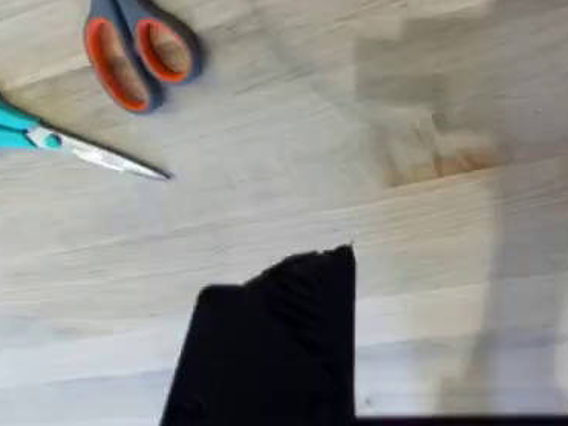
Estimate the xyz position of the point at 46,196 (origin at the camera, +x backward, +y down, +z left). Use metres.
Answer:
(-0.489, -0.013, 0.194)

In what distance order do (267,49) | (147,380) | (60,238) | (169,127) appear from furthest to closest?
(147,380), (60,238), (169,127), (267,49)

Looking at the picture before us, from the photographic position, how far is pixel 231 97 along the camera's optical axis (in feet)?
1.314

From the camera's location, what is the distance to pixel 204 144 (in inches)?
16.70

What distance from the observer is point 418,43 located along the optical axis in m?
0.346

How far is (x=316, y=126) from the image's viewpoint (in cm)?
39.1

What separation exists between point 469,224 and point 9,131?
354 mm

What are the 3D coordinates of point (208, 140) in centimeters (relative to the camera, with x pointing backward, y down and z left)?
(-42.1, -5.3, 5.4)

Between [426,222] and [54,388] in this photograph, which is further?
[54,388]

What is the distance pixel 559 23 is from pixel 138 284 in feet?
1.274

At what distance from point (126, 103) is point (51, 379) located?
13.14 inches

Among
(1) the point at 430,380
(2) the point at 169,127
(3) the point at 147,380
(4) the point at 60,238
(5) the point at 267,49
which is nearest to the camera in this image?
(5) the point at 267,49

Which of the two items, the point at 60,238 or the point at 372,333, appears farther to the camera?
the point at 60,238

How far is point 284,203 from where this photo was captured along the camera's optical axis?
42.7 cm

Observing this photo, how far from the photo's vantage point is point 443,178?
14.99 inches

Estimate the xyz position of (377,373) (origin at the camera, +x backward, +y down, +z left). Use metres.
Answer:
(-0.477, 0.139, -0.082)

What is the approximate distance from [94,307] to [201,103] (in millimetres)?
236

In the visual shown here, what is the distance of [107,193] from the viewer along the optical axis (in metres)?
0.470

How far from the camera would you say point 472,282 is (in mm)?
411

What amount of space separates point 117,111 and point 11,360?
32.0 cm

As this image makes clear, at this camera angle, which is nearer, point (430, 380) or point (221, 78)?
point (221, 78)

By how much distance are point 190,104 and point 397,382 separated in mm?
286

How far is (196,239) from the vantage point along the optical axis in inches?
18.37
